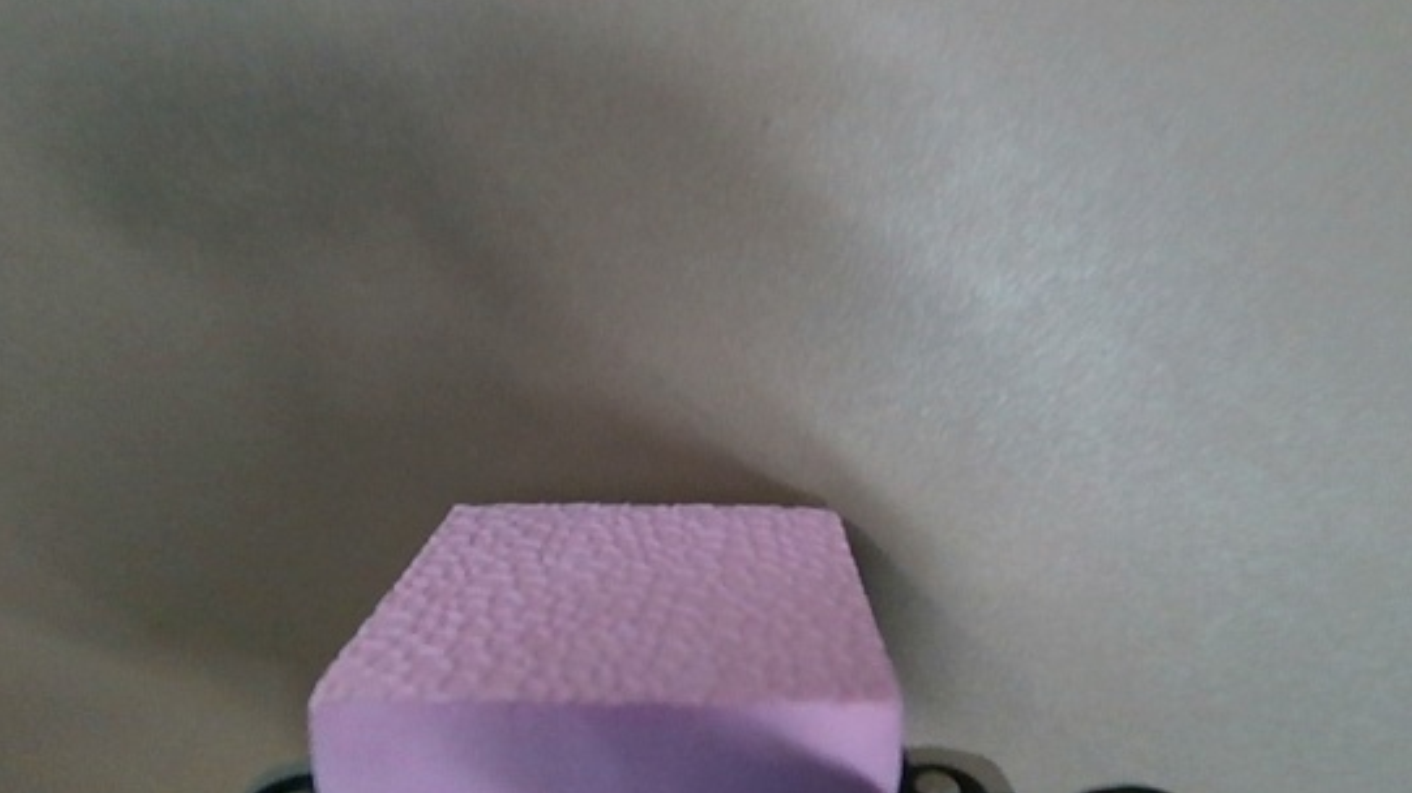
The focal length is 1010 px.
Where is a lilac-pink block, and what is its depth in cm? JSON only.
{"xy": [614, 721], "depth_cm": 10.1}
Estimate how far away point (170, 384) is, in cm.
15.9
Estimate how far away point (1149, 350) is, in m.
0.157
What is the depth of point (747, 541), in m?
0.146
